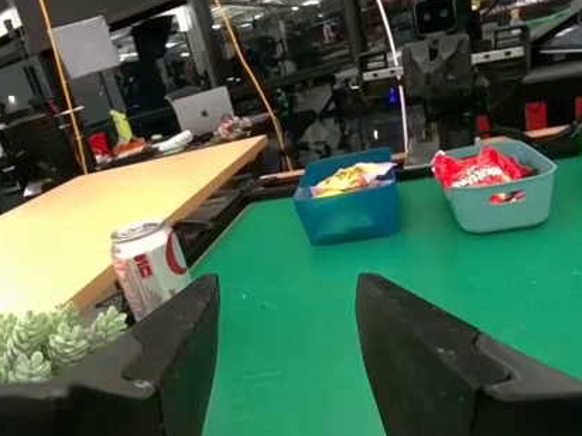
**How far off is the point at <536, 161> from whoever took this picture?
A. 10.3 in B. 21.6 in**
B

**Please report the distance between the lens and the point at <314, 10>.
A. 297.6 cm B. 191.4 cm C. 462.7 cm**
A

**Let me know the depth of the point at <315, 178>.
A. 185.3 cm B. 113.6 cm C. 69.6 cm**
C

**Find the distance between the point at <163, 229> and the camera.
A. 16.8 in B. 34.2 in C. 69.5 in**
A

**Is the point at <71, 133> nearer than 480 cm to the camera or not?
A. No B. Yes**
B

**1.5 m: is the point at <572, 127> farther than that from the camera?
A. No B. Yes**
A

